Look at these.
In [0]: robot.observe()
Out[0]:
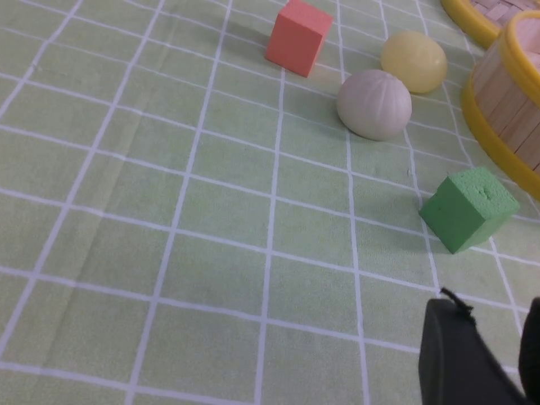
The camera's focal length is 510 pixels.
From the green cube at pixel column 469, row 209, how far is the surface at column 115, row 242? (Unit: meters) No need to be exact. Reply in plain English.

About 0.18 m, straight-line.

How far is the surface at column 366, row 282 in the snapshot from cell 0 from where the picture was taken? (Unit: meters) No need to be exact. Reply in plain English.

Its depth is about 0.26 m.

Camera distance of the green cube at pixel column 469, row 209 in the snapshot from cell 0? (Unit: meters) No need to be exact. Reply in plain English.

The depth is 0.28 m.

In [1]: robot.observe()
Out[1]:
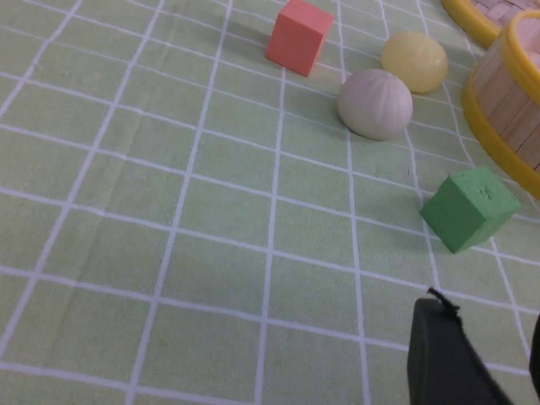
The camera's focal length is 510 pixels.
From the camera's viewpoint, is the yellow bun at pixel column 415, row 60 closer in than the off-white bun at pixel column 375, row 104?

no

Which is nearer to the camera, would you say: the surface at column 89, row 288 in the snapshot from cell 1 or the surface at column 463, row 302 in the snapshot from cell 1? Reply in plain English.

The surface at column 89, row 288 in the snapshot from cell 1 is in front.

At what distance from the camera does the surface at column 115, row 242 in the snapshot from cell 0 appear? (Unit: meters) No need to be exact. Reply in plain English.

The camera is 0.23 m from the surface at column 115, row 242 in the snapshot from cell 0.

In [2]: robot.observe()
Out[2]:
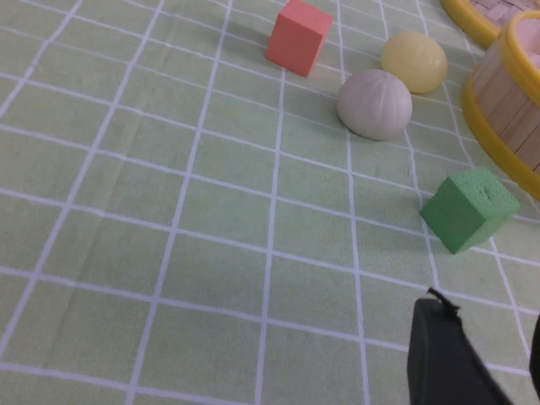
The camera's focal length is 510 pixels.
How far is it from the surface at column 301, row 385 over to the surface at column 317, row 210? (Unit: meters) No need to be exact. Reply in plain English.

It comes to 0.10 m.

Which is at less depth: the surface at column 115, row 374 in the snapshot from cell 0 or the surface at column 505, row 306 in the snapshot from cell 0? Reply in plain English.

The surface at column 115, row 374 in the snapshot from cell 0 is nearer the lens.

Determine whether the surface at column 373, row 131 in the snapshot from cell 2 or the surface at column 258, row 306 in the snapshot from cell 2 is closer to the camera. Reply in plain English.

That would be the surface at column 258, row 306 in the snapshot from cell 2.

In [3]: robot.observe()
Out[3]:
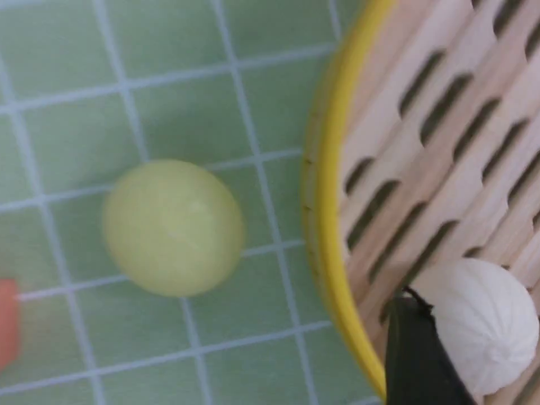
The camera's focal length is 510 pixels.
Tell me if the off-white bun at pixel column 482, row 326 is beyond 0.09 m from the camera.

yes

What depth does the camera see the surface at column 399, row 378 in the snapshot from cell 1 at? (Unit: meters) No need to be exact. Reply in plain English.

The depth is 0.23 m.

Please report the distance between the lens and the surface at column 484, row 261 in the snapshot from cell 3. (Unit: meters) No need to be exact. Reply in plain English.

The depth is 0.19 m.

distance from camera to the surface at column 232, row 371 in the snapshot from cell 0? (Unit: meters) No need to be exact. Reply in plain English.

It's about 0.21 m away.

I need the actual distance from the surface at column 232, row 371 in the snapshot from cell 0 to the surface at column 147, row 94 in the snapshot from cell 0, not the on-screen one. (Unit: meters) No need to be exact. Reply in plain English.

Just about 0.18 m.

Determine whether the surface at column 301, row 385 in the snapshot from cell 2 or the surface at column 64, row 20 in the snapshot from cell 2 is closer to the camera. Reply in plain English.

The surface at column 301, row 385 in the snapshot from cell 2 is the nearer one.

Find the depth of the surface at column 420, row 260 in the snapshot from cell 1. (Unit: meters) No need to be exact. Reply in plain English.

I'd say 0.28 m.

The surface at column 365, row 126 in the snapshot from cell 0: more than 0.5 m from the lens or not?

no

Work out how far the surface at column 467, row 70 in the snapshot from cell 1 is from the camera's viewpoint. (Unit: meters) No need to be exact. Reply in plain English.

About 0.47 m.

